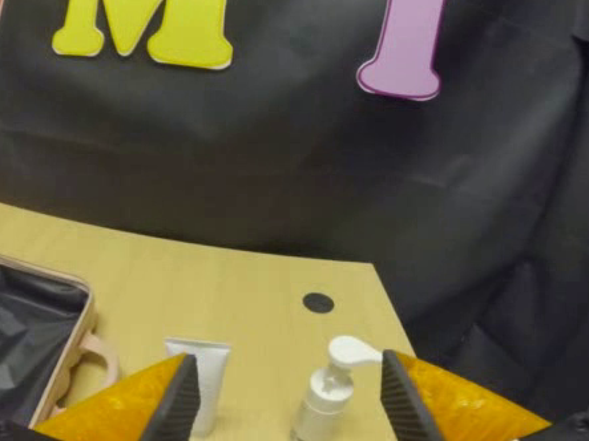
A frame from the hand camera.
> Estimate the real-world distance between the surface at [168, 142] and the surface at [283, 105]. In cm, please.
21.6 centimeters.
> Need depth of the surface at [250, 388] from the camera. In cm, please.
52.9 centimeters.
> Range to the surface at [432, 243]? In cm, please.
88.3 centimeters.
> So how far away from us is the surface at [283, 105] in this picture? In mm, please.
714 millimeters.
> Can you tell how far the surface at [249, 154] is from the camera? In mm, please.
755 millimeters.
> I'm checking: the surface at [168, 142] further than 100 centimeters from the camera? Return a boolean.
False
